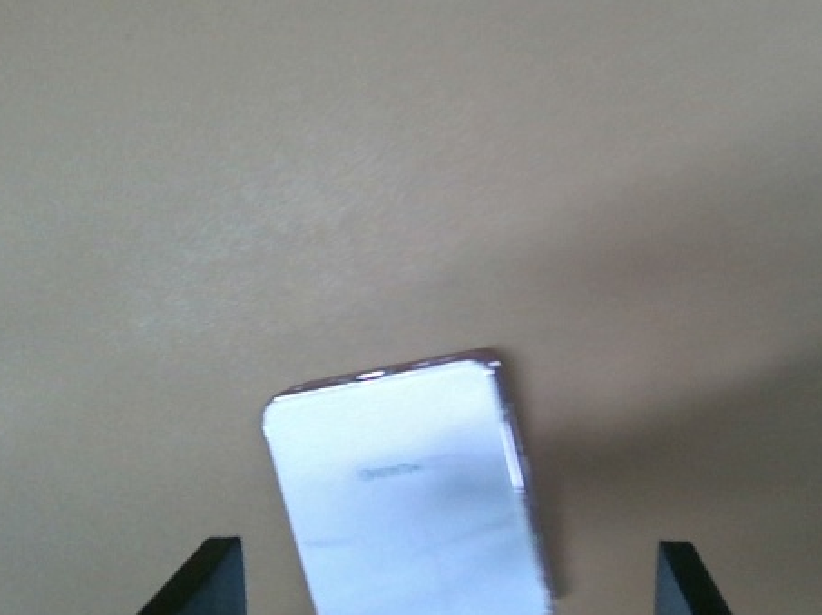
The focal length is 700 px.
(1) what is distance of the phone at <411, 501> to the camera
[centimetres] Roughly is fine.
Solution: Approx. 21cm.
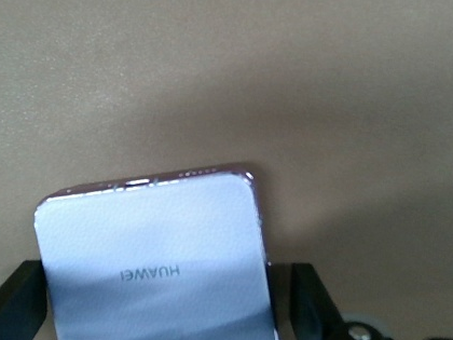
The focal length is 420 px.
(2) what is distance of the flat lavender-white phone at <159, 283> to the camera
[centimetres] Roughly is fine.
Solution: Approx. 14cm.
